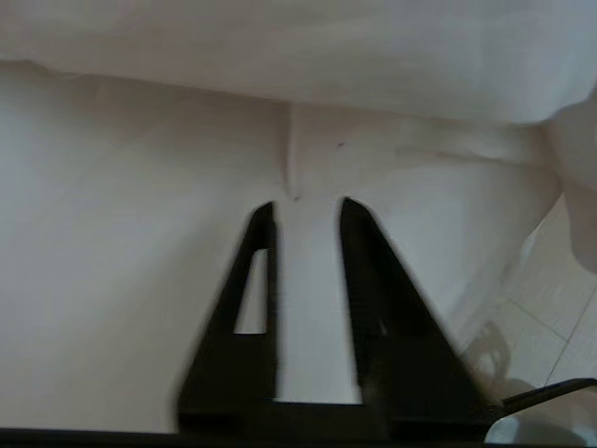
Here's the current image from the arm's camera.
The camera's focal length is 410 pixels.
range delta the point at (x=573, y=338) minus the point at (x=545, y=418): 29.1 centimeters.
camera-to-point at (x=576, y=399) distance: 45.0 centimeters.
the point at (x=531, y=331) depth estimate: 72.2 centimeters.
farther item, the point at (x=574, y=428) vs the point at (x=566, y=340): The point at (x=566, y=340).
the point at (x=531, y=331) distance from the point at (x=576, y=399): 29.2 centimeters.
